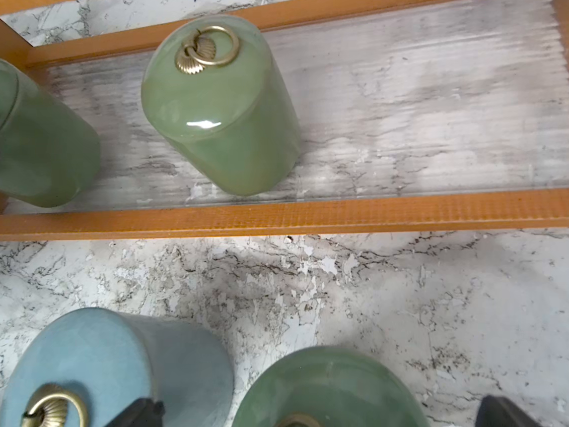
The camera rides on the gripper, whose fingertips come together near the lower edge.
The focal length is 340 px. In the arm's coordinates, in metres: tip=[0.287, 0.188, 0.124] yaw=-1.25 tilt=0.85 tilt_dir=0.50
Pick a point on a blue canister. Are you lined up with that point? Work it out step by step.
Blue canister: pixel (102, 359)
Going straight down, the gripper lands at: (326, 411)
Error right in the picture ≈ -0.096 m
Error up in the picture ≈ 0.016 m
Picture right, in the arm's axes = (cos(yaw), sin(yaw)) = (cos(-1.25), sin(-1.25)) = (0.315, -0.949)
Picture up, in the arm's axes = (-sin(yaw), cos(yaw)) = (0.949, 0.315)
Move = error right · picture right + error up · picture up = -0.096 · (0.315, -0.949) + 0.016 · (0.949, 0.315) = (-0.015, 0.096) m
Goal = tip + move = (0.287, 0.188) + (-0.015, 0.096) = (0.272, 0.284) m
Distance to move = √((-0.015)² + 0.096²) = 0.097 m
Lined up (within 0.02 m)? 0.097 ≥ 0.02, so no
